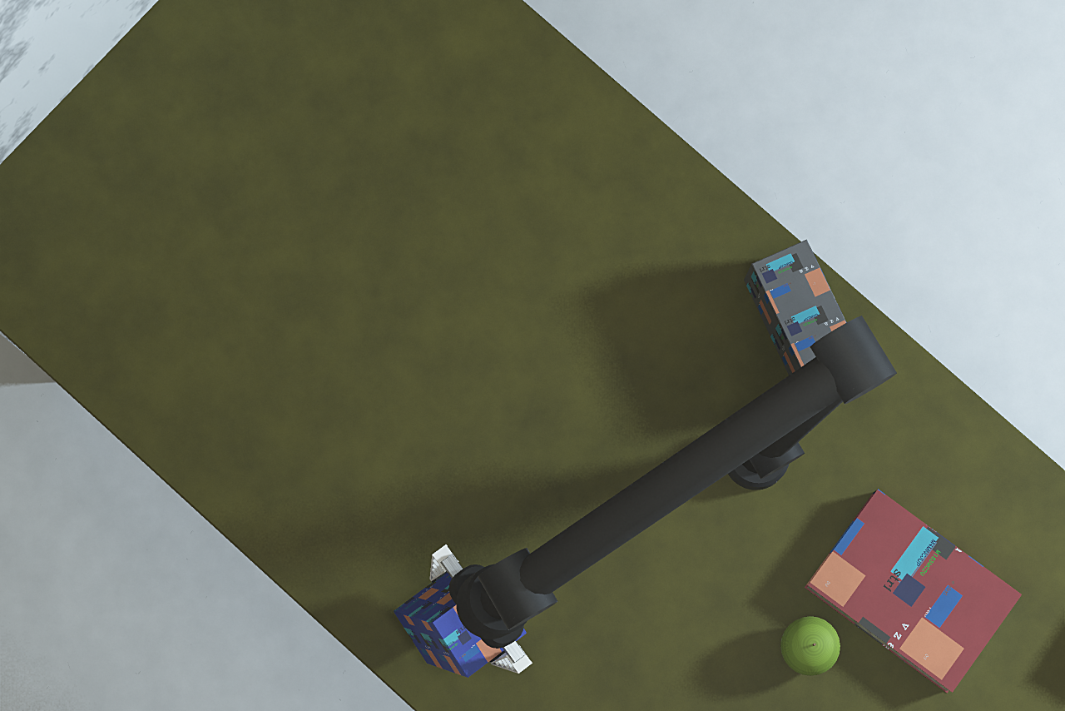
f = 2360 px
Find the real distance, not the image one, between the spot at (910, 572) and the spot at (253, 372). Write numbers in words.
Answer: seventy-four centimetres
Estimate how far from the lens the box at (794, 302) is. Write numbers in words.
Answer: two hundred forty-nine centimetres
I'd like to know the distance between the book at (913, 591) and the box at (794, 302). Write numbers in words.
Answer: thirty-three centimetres
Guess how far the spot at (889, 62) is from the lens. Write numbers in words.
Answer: three hundred fifty-two centimetres
